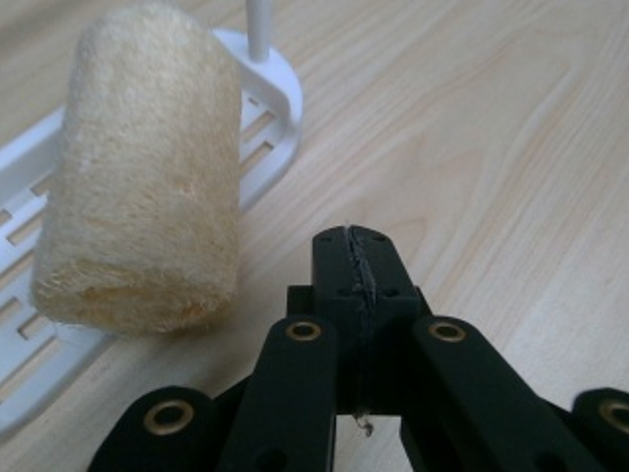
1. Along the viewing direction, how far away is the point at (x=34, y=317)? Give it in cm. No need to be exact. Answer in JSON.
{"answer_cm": 13}
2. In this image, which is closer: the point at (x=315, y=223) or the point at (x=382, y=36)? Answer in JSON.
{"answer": "point at (x=315, y=223)"}
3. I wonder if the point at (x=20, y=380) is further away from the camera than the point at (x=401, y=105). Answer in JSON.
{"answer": false}
